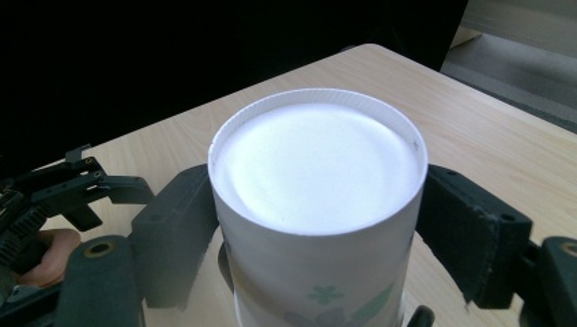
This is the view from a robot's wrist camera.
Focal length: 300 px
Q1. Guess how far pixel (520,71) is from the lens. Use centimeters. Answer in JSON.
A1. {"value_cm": 151.9}

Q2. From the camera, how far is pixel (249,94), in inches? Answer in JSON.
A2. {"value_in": 18.3}

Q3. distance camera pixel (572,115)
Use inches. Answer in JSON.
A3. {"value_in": 52.0}

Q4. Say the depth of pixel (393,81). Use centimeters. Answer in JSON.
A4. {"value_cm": 44.6}

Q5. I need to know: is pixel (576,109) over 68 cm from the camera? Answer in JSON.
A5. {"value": true}

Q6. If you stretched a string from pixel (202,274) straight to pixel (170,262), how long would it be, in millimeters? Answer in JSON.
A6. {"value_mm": 216}

